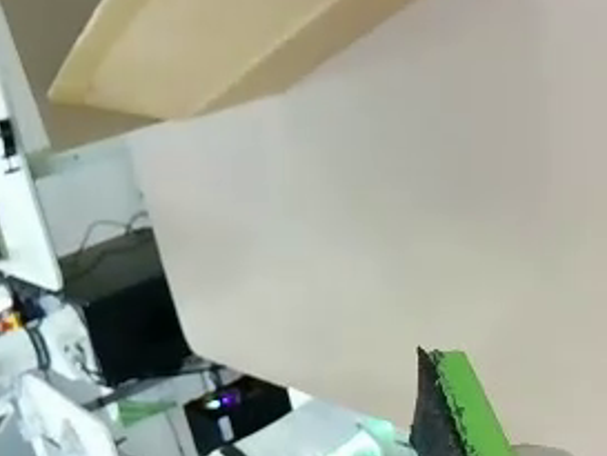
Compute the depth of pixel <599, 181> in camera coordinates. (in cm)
approx. 49.7 cm
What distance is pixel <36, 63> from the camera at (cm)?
approx. 66.9 cm
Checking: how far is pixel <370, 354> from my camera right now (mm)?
approx. 772 mm
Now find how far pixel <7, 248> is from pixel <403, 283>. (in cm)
approx. 161.8 cm
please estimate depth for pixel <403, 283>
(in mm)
approx. 698 mm
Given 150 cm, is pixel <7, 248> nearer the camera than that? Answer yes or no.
no
